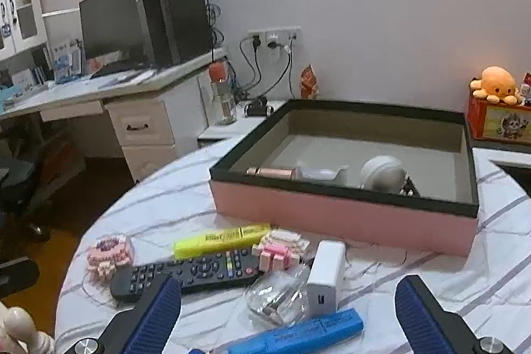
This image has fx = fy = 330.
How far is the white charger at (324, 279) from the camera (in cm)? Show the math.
True size ≈ 2.6 cm
Edges: (308, 276), (342, 283)
Size in the image = √((342 − 308)² + (283 − 276)²) = 35 px
Depth = focal length × true size ÷ size in the image = 330 × 2.6 ÷ 35 = 24.5 cm
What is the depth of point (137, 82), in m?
1.080
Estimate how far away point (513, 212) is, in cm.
31.7
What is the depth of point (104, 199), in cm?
184.4
